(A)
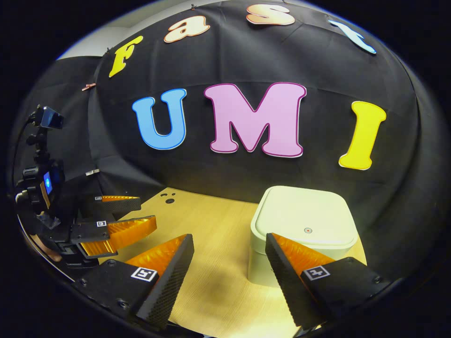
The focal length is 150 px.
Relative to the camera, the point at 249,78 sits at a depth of 0.418 m.
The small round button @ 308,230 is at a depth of 0.209 m.
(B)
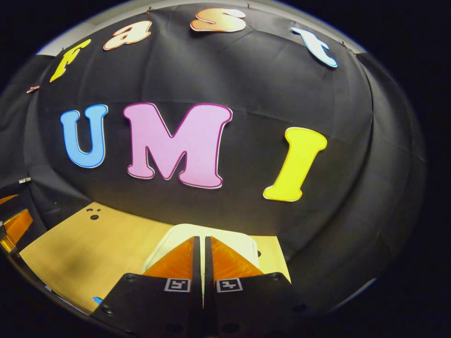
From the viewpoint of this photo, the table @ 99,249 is 0.368 m away.
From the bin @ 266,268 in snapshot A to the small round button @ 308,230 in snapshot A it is 0.128 m.
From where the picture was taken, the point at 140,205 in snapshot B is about 0.591 m away.
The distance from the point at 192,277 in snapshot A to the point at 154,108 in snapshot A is 0.751 m.
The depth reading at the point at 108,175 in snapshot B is 0.492 m.
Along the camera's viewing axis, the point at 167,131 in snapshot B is 0.423 m out.
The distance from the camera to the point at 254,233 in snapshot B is 0.635 m.
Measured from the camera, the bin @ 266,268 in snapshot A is 0.236 m away.
